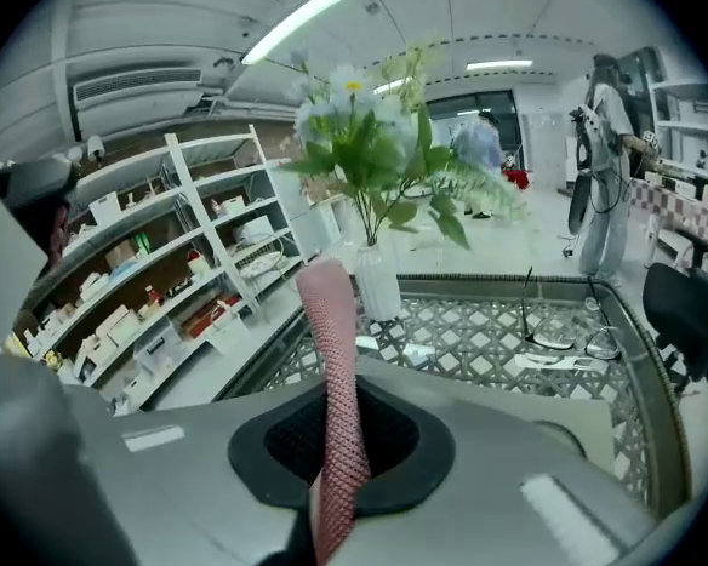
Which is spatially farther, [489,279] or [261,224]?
[261,224]

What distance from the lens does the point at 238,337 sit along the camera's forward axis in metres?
1.48

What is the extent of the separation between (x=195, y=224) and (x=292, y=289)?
1.43 m

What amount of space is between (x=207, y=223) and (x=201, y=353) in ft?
4.36

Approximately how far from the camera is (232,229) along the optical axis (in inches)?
81.34

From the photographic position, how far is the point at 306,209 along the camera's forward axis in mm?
2602

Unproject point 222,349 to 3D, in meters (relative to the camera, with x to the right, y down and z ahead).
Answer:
(-1.177, 0.605, 1.368)

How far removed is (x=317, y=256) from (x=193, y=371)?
221.4 cm

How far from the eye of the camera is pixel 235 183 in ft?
6.56

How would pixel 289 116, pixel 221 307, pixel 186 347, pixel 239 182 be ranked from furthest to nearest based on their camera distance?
pixel 289 116
pixel 239 182
pixel 221 307
pixel 186 347

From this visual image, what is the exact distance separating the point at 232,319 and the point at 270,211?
4.958 feet

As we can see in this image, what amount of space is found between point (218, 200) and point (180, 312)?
4.827 feet

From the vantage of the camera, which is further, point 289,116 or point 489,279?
point 289,116

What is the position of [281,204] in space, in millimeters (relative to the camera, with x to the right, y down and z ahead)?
(-920, -1011, 2126)

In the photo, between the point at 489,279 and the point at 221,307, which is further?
the point at 221,307

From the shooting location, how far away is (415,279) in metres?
0.40

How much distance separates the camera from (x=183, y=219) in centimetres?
154.8

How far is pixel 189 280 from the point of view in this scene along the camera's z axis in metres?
1.39

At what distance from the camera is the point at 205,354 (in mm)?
1471

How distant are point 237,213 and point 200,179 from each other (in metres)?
0.51

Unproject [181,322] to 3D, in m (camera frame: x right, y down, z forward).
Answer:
(-1.940, 0.459, 1.556)

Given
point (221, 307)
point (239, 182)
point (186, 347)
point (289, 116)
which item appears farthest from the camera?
point (289, 116)

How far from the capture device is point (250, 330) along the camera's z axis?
1638mm
